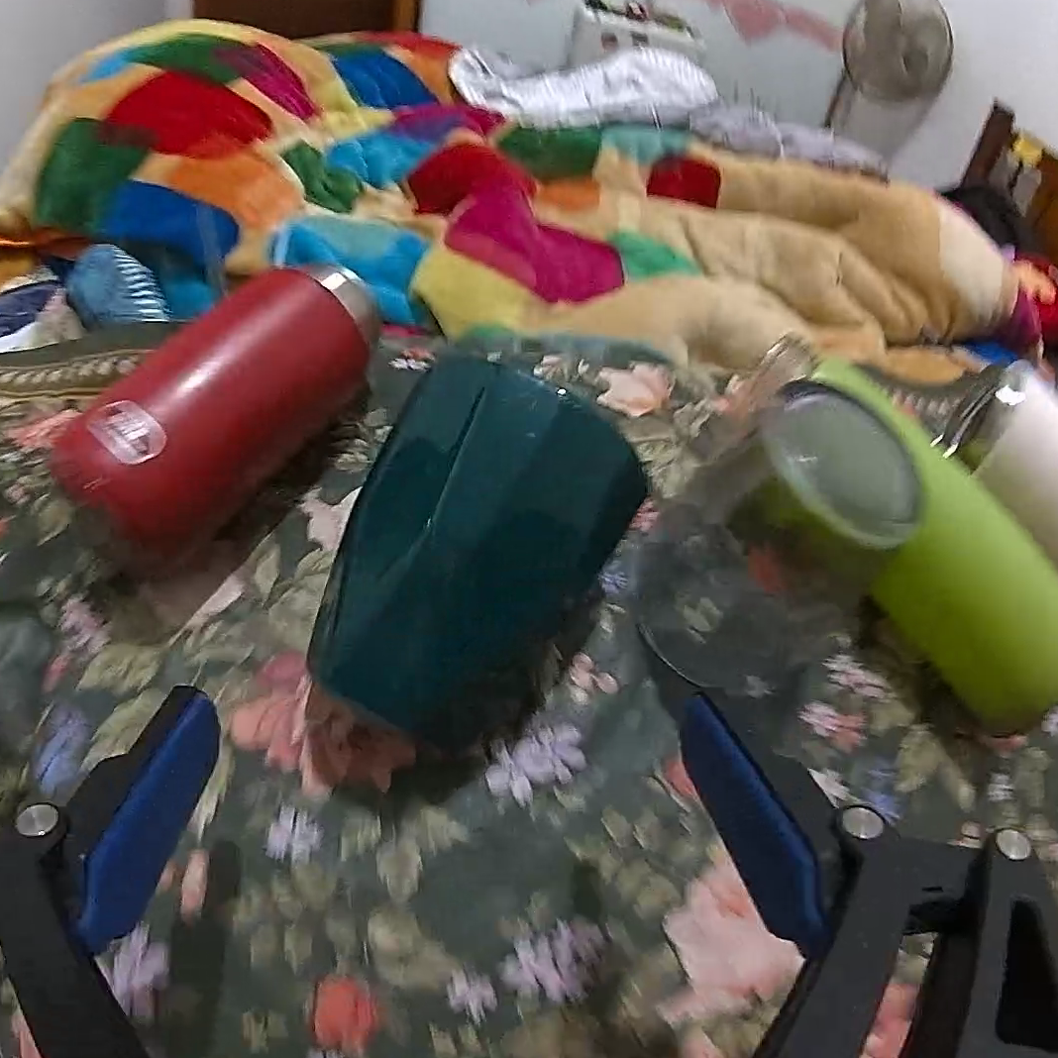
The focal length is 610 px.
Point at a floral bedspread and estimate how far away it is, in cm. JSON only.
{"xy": [408, 961], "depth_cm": 13.2}
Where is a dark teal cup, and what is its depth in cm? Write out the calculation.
Location: (477, 545)
Edge pixels: (375, 720), (559, 388)
Span in pixels = sqrt((559 - 375)**2 + (720 - 388)**2) = 380 px
Actual span ~ 8.6 cm
Distance from the camera = focal length * actual span / span in pixels = 610 * 8.6 / 380 = 13.8 cm
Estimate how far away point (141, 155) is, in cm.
41.4
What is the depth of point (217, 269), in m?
0.41
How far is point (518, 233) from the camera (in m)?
0.43
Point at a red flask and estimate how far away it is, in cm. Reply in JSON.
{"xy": [230, 406], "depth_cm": 17.1}
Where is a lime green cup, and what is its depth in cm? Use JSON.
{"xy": [953, 575], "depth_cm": 15.6}
